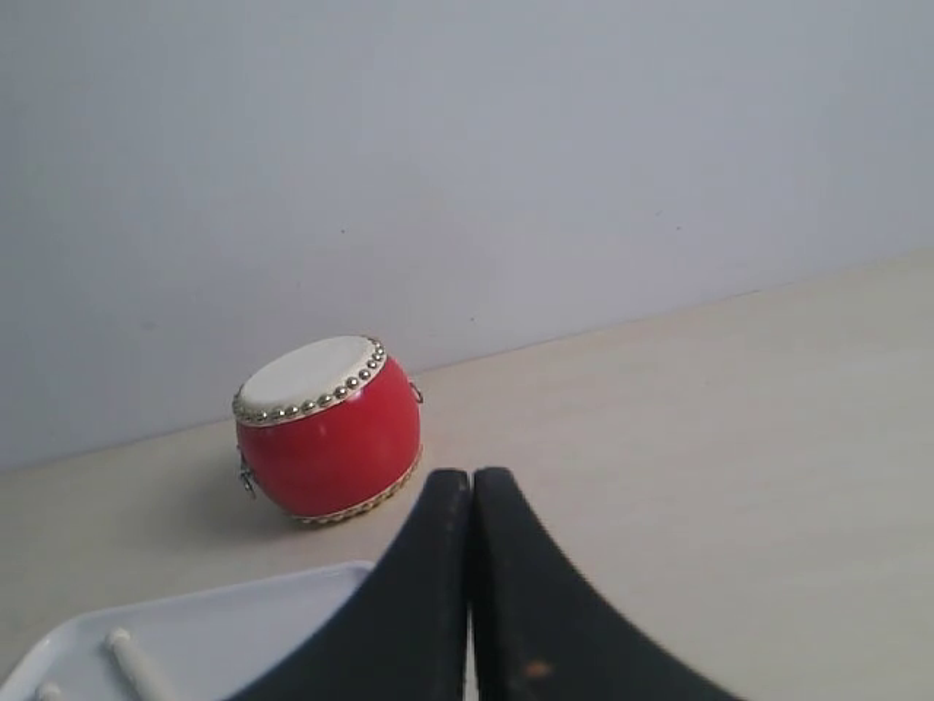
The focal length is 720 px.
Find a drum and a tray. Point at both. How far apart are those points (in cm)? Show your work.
Drum: pixel (329, 427), depth ≈ 48.5 cm
Tray: pixel (209, 641), depth ≈ 45.0 cm
Gap in the image plane ≈ 14.4 cm
Depth gap = 48.5 - 45.0 = 3.5 cm
Total distance = √(gap in the image plane² + depth gap²) = √(14.4² + 3.5²) = 14.8 cm
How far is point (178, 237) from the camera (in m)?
0.677
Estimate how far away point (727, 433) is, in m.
0.476
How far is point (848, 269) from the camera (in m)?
0.629
